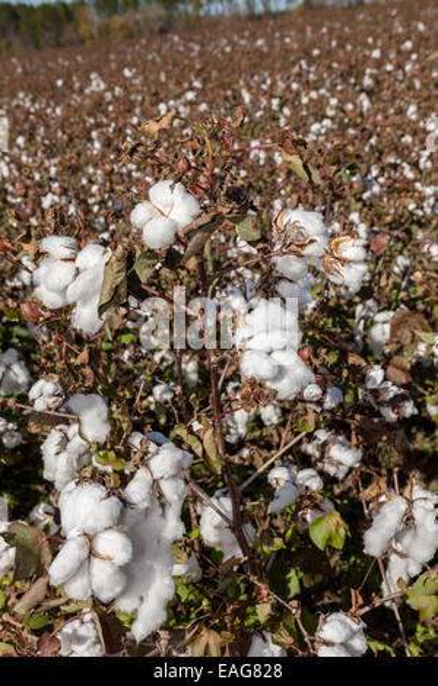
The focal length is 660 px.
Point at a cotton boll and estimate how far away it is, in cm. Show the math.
Location: (88, 508)
Edges: (60, 507), (120, 510)
Size in pixels = sqrt((120 - 60)^2 + (510 - 507)^2) = 60 px
True size ≈ 5.8 cm
Depth = focal length * true size / size in pixels = 660 * 5.8 / 60 = 63.8 cm
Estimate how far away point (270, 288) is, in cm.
84.8
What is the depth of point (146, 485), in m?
0.70
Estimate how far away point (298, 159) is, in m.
0.65
